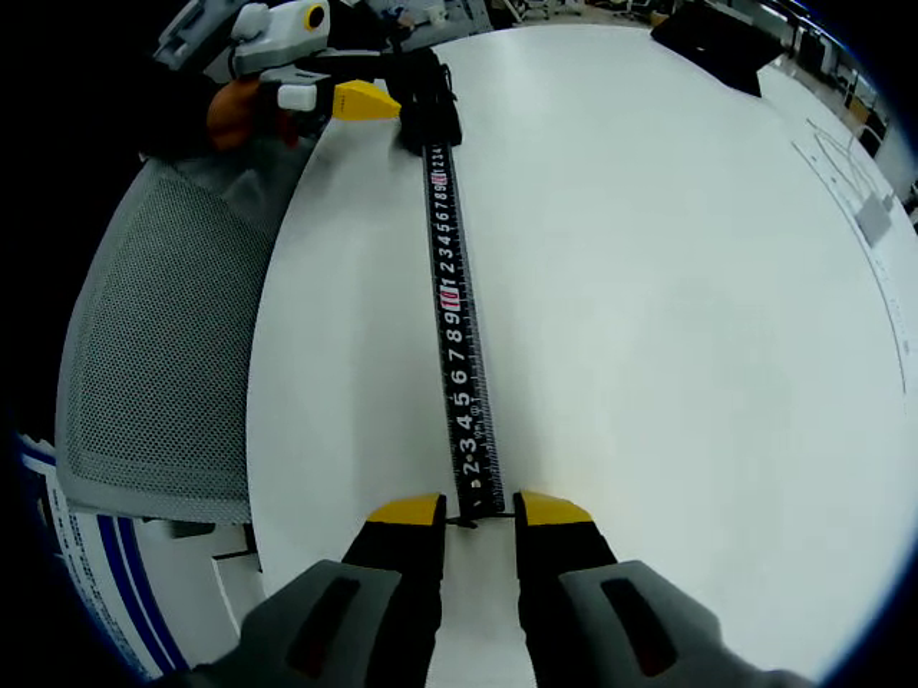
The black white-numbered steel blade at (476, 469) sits 12.2 cm from the camera.
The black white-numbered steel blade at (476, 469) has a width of 1.8 cm.
